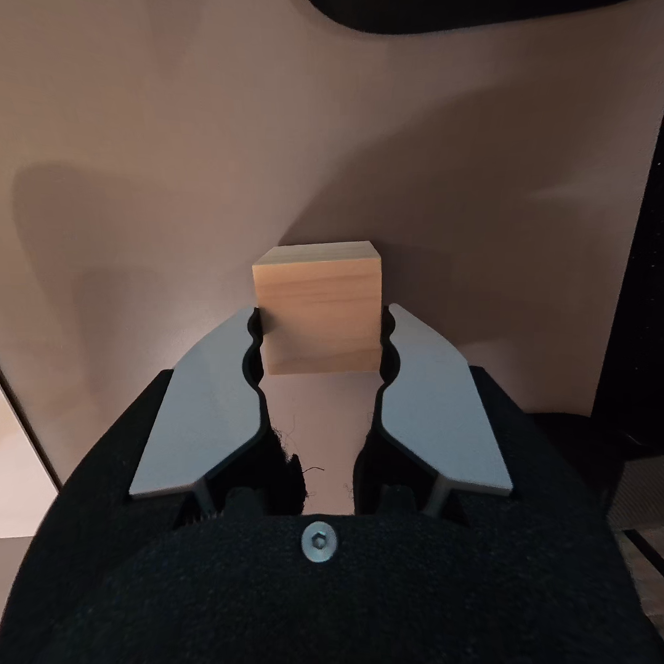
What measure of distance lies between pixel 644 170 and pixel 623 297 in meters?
0.068

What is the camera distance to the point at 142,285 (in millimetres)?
171

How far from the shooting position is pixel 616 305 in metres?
0.188

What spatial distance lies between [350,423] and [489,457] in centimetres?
15.2

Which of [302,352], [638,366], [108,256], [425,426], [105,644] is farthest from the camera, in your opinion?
[638,366]

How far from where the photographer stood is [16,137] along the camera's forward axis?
0.462 feet

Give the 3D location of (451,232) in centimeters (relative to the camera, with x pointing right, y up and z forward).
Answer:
(6.4, 5.4, 16.8)

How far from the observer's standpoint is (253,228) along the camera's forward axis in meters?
0.163

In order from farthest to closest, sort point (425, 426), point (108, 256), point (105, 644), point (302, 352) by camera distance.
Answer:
point (108, 256), point (302, 352), point (425, 426), point (105, 644)

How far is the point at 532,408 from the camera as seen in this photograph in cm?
21.4

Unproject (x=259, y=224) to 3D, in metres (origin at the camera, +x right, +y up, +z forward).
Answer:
(-0.039, 0.058, 0.162)

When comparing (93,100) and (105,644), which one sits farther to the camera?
(93,100)

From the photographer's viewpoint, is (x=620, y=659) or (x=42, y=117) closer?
(x=620, y=659)

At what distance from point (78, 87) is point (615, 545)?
0.774ft

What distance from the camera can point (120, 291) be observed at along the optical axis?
0.172 metres

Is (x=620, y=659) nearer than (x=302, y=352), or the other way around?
(x=620, y=659)

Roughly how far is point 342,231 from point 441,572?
0.149 m

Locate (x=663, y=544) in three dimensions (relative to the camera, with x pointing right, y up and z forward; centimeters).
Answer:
(143.0, -91.9, 140.5)

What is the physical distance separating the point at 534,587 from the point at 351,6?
0.607ft

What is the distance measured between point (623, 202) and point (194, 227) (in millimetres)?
225

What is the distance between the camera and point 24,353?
0.183 meters

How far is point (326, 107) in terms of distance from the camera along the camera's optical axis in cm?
14.3

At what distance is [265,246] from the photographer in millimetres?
166
